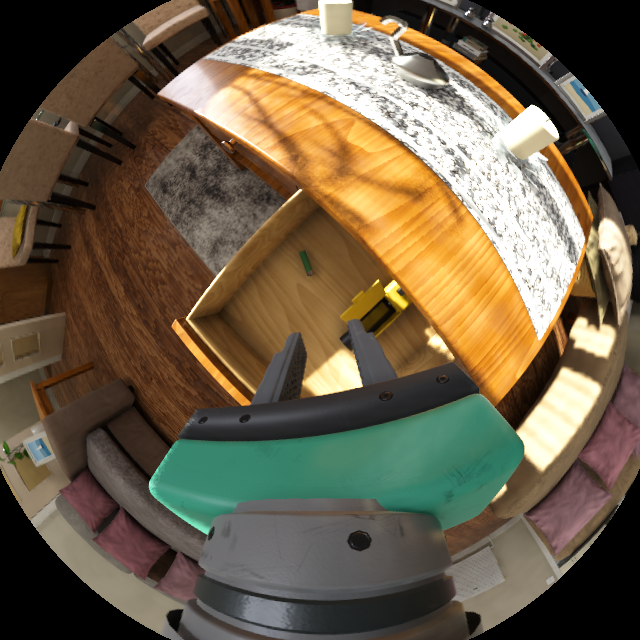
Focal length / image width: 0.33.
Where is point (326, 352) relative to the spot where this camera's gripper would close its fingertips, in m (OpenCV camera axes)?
(0.007, 0.049, 0.239)

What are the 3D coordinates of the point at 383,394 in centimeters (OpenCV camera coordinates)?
(2.1, 2.4, 6.5)

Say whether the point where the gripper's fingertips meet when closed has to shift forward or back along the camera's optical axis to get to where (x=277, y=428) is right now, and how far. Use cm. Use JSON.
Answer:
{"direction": "back", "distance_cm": 12.4}

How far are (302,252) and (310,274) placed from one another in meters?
0.045

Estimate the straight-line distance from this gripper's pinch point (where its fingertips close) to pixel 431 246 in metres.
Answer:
0.159

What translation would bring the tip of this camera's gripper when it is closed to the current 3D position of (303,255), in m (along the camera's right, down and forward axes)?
(-0.037, -0.137, 0.200)

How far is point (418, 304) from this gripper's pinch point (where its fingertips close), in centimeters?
12.2

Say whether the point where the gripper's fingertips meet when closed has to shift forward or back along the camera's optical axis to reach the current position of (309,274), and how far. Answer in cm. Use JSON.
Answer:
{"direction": "forward", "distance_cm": 20.5}

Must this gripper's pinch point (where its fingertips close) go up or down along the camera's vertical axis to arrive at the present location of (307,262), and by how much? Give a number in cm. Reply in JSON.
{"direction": "up", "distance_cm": 12.4}

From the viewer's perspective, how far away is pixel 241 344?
16.12 inches

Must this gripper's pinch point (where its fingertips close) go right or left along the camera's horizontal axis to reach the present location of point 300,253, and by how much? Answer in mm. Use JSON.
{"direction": "left", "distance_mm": 42}

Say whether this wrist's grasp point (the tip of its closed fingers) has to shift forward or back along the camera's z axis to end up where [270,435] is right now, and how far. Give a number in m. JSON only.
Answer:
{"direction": "back", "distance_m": 0.126}

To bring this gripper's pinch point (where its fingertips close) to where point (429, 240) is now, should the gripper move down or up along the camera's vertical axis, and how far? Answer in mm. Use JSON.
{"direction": "up", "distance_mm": 107}

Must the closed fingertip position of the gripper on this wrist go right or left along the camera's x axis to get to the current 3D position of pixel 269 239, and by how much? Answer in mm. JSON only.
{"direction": "left", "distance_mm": 92}

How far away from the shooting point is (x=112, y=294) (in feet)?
2.492

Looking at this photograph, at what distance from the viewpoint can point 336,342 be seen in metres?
0.419

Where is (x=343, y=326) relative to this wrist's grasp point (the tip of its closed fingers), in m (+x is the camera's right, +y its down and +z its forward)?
(0.040, -0.004, 0.229)

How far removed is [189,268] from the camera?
710 millimetres
